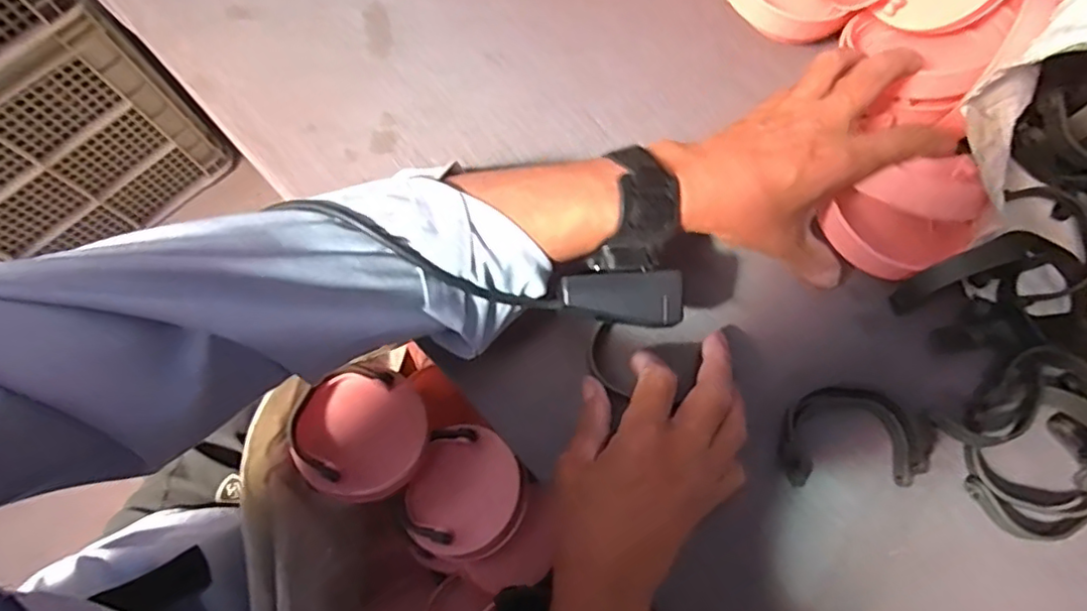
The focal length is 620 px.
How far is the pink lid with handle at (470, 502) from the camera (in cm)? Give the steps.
Opposite edges: (463, 425), (463, 561)
Actual size ≈ 10.0 cm
Size in the image = 561 − 425 = 136 px
Distance = focal length × actual size / size in the image = 620 × 10.0 / 136 = 45.6 cm
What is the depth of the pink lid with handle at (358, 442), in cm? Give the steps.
Opposite edges: (290, 434), (429, 434)
Actual size ≈ 9.9 cm
Size in the image = 429 − 290 = 139 px
Distance = focal length × actual size / size in the image = 620 × 9.9 / 139 = 44.2 cm
